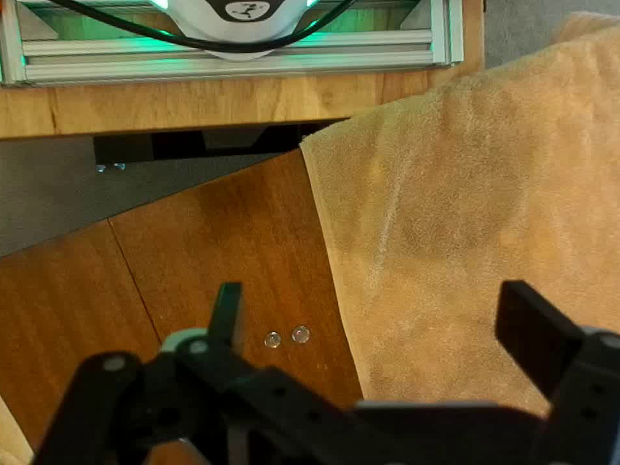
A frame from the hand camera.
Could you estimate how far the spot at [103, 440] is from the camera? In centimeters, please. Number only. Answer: 8
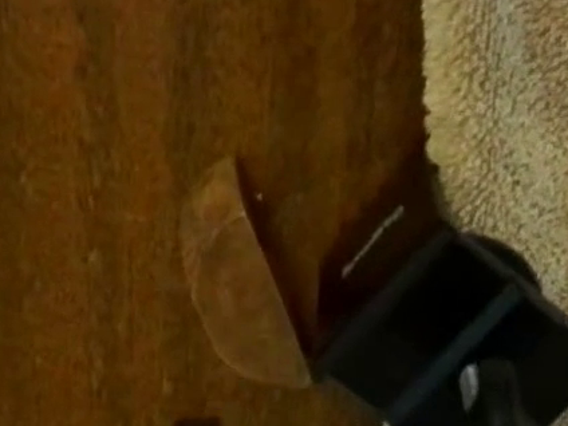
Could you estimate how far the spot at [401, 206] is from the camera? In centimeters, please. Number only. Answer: 27
